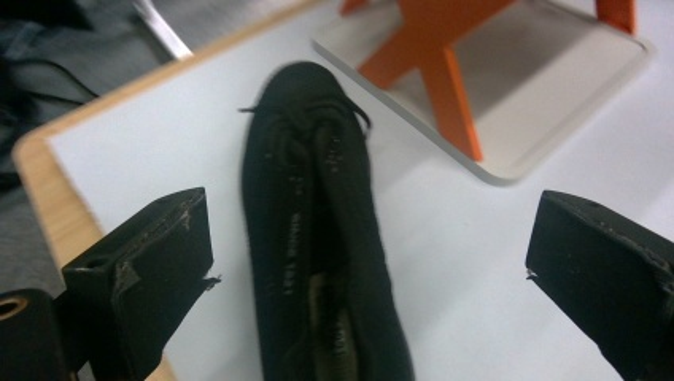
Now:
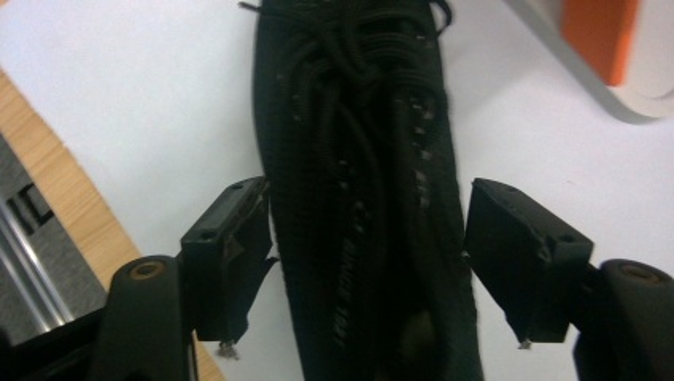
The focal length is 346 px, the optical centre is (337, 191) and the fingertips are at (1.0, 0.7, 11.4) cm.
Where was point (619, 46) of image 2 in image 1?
[469, 134]
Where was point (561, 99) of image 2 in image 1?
[450, 173]
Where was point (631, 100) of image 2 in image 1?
[493, 170]
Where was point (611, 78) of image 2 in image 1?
[474, 156]
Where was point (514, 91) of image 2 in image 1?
[418, 170]
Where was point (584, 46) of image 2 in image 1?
[453, 139]
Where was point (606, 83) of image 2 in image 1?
[473, 160]
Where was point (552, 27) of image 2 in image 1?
[435, 132]
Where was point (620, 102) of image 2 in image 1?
[487, 172]
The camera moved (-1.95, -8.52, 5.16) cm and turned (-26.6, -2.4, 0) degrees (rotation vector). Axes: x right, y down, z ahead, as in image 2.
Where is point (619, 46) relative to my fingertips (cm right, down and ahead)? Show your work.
Match in image 1: (469, 134)
Lens distortion: small
Corrected for the turn = (469, 134) rotated by (26.6, 2.4, 0) degrees = (518, -63)
Parallax in y = -63 - 46 = -109 px
Pixels from centre = -63 - 191 = -254 px
Depth = (focal length · move down - pixels from centre · move ahead) / parallax = (346 · (-8.52) - (-254) · 5.16) / (-109) = (-2947.92 - (-1310.64)) / (-109) = -1637.28 / (-109) = 15.0 cm
Right of the camera ≈ 12.4 cm
Down from the camera ≈ -6.3 cm
Offset = (right, down, depth) - fingertips = (12.4, -6.3, 15.0) - (1.0, 0.7, 11.4) = (11.4, -7.0, 3.6) cm
Would the fingertips close on that exact spot? no
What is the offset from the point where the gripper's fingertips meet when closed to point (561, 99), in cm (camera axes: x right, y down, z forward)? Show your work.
Match in image 1: (450, 173)
Lens distortion: small
Corrected for the turn = (450, 173) rotated by (26.6, 2.4, 0) degrees = (485, -7)
Parallax in y = -7 - 99 = -106 px
Pixels from centre = -7 - 191 = -198 px
Depth = (focal length · move down - pixels from centre · move ahead) / parallax = (346 · (-8.52) - (-198) · 5.16) / (-106) = (-2947.92 - (-1021.68)) / (-106) = -1926.24 / (-106) = 18.2 cm
Right of the camera = (x - centre x) · depth / focal length = (561 - 337) · 18.2 / 346 = 11.8 cm
Down from the camera = (y - centre y) · depth / focal length = (99 - 191) · 18.2 / 346 = -4.8 cm
Offset = (right, down, depth) - fingertips = (11.8, -4.8, 18.2) - (1.0, 0.7, 11.4) = (10.8, -5.5, 6.8) cm
Would the fingertips close on that exact spot? no
